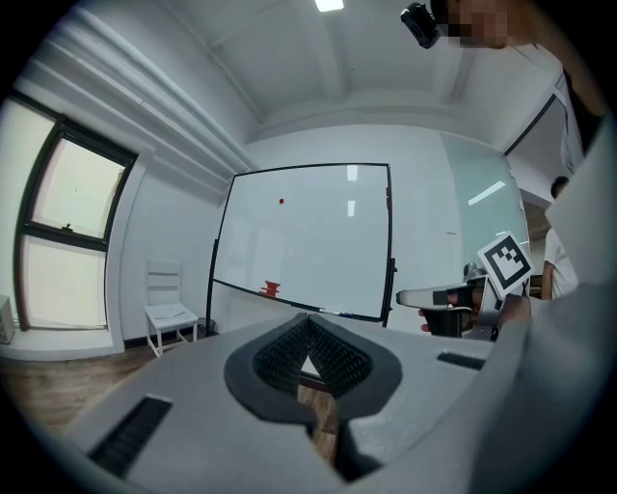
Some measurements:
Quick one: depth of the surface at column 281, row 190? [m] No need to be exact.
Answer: About 0.96 metres
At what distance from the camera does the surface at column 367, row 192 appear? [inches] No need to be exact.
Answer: About 31 inches
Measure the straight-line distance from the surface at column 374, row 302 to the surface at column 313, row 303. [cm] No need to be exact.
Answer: About 32 centimetres
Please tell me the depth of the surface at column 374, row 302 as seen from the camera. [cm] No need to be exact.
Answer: About 68 centimetres
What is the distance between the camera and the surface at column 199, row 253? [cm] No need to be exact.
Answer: About 141 centimetres
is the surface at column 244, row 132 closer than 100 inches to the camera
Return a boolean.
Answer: True
